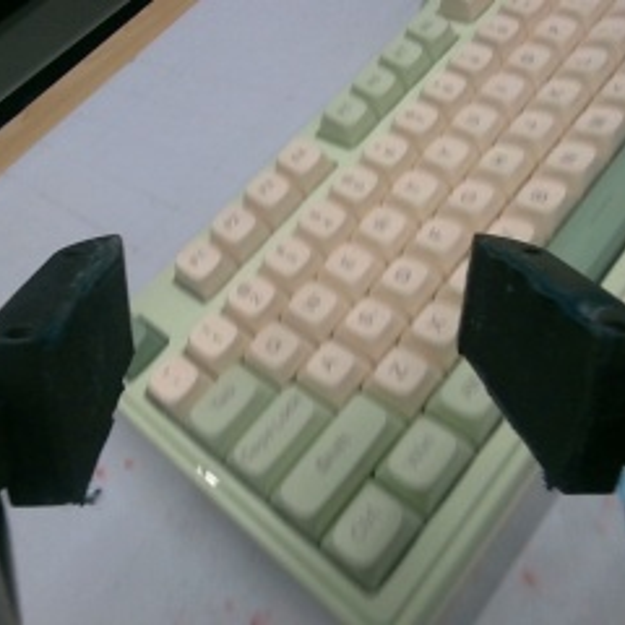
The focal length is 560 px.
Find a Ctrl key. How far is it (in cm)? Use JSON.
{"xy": [371, 537], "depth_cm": 14.0}
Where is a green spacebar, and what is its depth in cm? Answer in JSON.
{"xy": [610, 212], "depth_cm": 17.1}
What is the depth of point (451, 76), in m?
0.220
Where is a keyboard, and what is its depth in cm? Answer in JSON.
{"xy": [545, 123], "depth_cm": 19.7}
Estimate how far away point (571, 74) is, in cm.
20.9
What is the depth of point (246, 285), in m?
0.193
